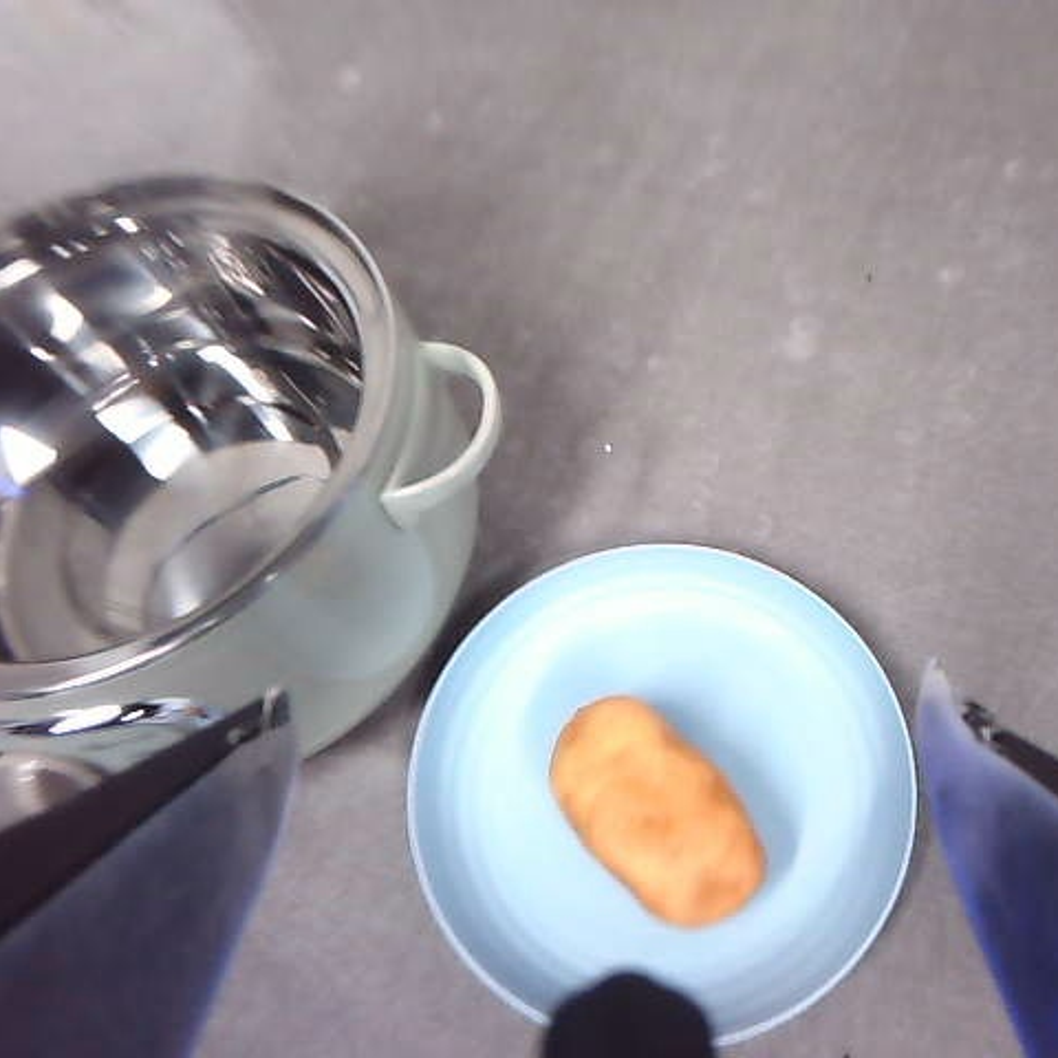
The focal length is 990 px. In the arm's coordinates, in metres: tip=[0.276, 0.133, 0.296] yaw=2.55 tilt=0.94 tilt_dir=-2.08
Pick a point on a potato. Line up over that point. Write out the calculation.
Potato: at (657, 807)
Where the gripper would land: (682, 1003)
Error right in the image ~ -0.005 m
Error up in the image ~ 0.056 m
Image right, in the arm's axes = (cos(yaw), sin(yaw)) = (cos(2.55), sin(2.55)) = (-0.830, 0.558)
Image up, in the arm's axes = (-sin(yaw), cos(yaw)) = (-0.558, -0.830)
Move = error right * image right + error up * image up = -0.005 * (-0.830, 0.558) + 0.056 * (-0.558, -0.830) = (-0.027, -0.049) m
Goal = tip + move = (0.276, 0.133) + (-0.027, -0.049) = (0.249, 0.084) m
Distance to move = sqrt((-0.027)**2 + (-0.049)**2) = 0.056 m
Lined up before the move (within 0.02 m)? 0.056 >= 0.02, so no
